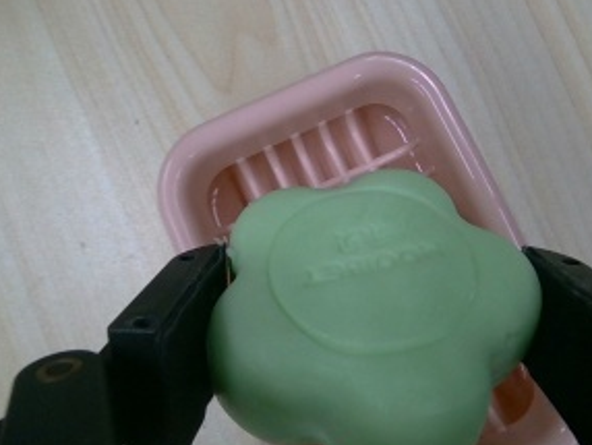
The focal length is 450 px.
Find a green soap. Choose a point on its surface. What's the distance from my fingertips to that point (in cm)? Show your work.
Where the fingertips would meet: pixel (361, 266), depth ≈ 11.2 cm
Green soap: pixel (373, 319), depth ≈ 6.5 cm
Forward = object depth - fingertip depth = 6.5 - 11.2 = -4.7 cm
Right of the fingertips ≈ -0.2 cm
Down from the fingertips ≈ 0.5 cm
Distance = √(forward² + right² + down²) = √((-4.7)² + (-0.2)² + 0.5²) = 4.7 cm
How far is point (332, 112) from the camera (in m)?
0.127
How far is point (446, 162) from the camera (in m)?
0.125
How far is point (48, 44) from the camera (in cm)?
15.8
